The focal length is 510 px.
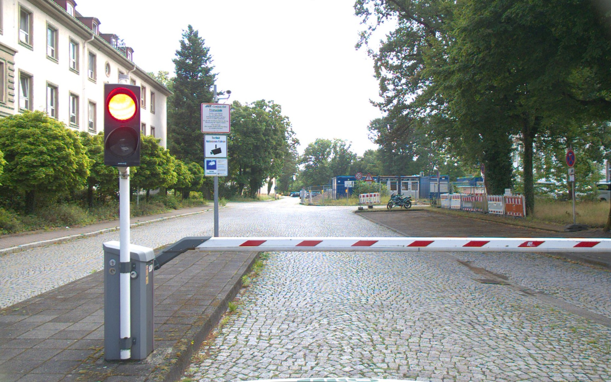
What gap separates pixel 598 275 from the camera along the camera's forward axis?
1004cm

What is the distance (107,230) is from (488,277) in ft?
54.9

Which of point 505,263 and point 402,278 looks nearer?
point 402,278

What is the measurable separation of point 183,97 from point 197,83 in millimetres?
2093

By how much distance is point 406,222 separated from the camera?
26723mm

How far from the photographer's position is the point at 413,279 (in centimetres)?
958

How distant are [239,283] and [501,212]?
76.6 ft

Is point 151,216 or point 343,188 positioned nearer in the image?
point 151,216

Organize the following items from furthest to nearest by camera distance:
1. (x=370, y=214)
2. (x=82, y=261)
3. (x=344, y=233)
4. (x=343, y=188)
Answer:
(x=343, y=188) → (x=370, y=214) → (x=344, y=233) → (x=82, y=261)

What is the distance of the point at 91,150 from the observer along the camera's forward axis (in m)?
25.7

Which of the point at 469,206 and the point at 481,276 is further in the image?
the point at 469,206

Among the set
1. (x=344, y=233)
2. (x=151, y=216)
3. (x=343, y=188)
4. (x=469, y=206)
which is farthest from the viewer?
(x=343, y=188)

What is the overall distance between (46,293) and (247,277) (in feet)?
9.43

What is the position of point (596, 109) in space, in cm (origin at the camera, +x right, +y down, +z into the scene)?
(925, -240, 1662)

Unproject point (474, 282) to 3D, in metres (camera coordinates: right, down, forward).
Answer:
(3.11, 1.69, 9.70)

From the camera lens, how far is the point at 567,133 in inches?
998

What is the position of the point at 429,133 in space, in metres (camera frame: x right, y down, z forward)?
(8.80, -3.80, 37.89)

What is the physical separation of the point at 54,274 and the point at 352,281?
5717 mm

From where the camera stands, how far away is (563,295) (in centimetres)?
842

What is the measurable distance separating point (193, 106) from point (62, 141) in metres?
33.2

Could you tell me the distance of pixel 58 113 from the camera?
3219cm

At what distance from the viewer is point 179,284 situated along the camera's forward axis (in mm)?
7695

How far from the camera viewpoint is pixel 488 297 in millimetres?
8070
